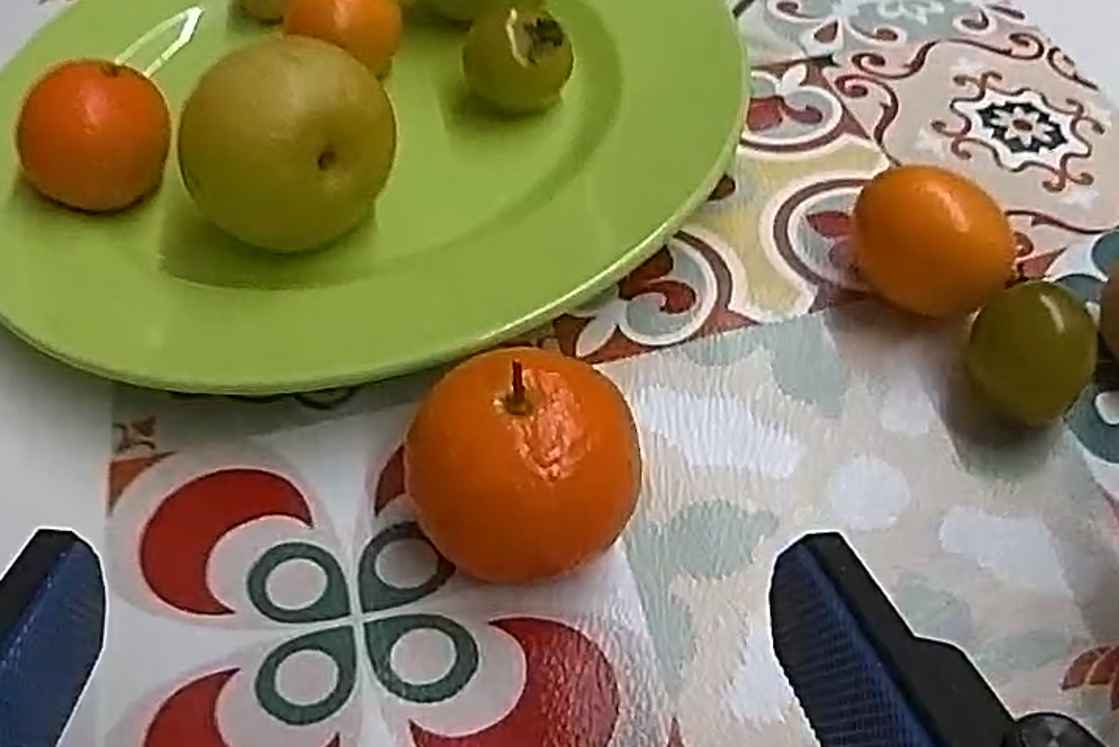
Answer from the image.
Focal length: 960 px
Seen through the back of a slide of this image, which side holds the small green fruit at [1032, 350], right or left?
left
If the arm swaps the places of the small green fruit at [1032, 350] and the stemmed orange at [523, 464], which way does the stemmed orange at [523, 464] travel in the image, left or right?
right
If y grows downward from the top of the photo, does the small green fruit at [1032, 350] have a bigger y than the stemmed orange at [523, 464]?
no
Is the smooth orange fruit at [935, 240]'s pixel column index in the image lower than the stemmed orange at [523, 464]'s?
no
